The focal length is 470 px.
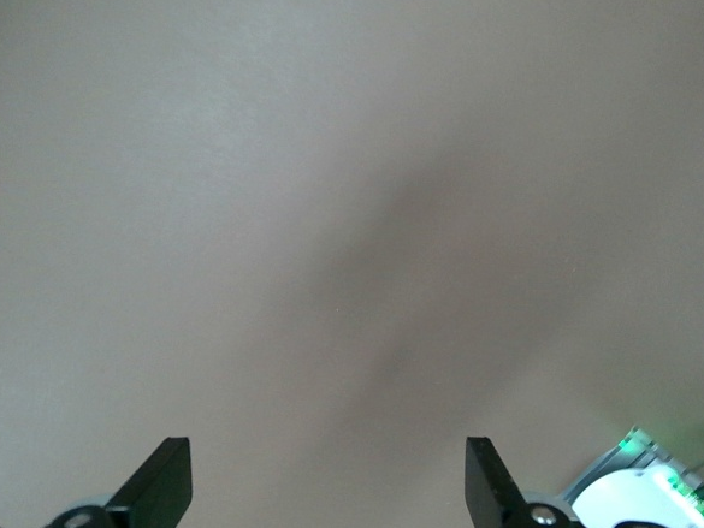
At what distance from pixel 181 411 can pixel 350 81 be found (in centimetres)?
39.2

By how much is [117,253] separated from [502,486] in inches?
17.38

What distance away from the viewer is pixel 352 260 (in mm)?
489

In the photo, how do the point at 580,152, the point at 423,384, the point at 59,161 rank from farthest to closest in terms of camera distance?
the point at 423,384 > the point at 580,152 > the point at 59,161

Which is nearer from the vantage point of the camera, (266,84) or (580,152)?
(266,84)

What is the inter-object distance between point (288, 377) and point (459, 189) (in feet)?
0.899

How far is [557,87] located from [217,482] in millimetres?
573

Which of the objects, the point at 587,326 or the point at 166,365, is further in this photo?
the point at 587,326

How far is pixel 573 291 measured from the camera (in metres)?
0.528

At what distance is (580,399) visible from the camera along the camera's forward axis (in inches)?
22.46

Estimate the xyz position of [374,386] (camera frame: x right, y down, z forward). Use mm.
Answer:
(26, 141, 532)

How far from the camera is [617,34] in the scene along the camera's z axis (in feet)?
1.497

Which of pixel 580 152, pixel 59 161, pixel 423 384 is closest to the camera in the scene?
pixel 59 161

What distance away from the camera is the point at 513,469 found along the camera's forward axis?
0.588m

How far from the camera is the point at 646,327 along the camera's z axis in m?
0.553

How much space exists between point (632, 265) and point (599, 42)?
0.802ft

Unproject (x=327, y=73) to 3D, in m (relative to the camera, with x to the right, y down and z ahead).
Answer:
(-0.022, -0.178, 0.437)

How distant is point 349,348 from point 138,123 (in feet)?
1.007

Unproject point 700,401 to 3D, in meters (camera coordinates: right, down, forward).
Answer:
(0.453, 0.178, 0.592)

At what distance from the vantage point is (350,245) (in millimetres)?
484

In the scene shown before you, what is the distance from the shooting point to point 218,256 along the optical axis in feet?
1.549

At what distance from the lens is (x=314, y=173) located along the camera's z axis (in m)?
0.460

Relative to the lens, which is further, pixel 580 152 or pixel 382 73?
pixel 580 152
